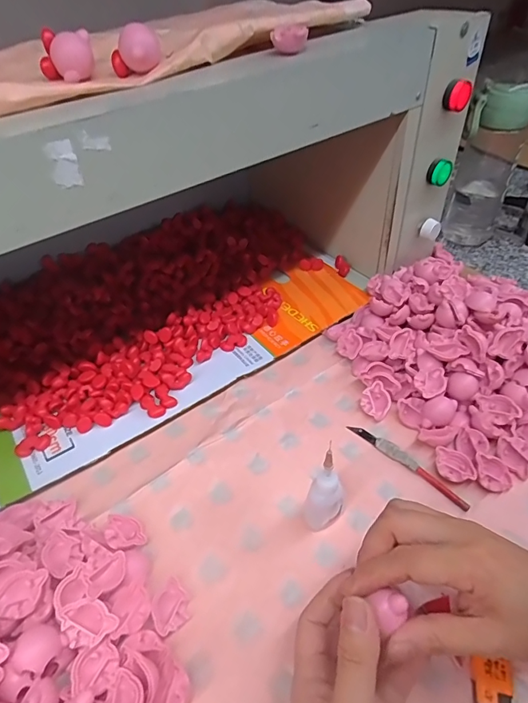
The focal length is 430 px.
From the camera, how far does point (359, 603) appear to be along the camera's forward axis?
23.0 centimetres

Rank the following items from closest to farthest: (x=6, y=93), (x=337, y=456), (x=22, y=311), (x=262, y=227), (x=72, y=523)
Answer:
(x=6, y=93) → (x=72, y=523) → (x=337, y=456) → (x=22, y=311) → (x=262, y=227)

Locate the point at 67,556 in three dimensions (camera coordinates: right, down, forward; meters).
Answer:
(-0.147, 0.154, 0.321)

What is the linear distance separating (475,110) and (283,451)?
457 mm

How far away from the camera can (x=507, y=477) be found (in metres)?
0.363

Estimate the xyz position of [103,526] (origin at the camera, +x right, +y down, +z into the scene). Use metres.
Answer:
(-0.134, 0.146, 0.356)

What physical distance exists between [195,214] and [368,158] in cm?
27.9

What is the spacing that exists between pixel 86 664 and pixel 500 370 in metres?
0.398

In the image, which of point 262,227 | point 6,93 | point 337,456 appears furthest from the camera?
point 262,227

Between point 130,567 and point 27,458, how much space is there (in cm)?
15.3

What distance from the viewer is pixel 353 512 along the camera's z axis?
14.29 inches

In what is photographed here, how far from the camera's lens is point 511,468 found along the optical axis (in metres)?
0.375

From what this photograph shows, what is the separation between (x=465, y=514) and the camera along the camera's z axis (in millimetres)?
353

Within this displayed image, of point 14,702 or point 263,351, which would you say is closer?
point 14,702

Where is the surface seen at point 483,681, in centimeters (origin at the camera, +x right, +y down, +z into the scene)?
(13.7, 20.6, 26.8)

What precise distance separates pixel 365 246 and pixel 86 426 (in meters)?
0.399

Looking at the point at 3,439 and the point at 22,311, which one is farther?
the point at 22,311

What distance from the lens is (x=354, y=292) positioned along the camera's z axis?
535mm

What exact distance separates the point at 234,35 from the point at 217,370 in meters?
0.297

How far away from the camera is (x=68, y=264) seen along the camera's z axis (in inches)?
22.25

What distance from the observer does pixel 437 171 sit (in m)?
0.473

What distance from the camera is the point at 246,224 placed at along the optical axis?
639 millimetres

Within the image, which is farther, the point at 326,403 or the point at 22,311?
the point at 22,311
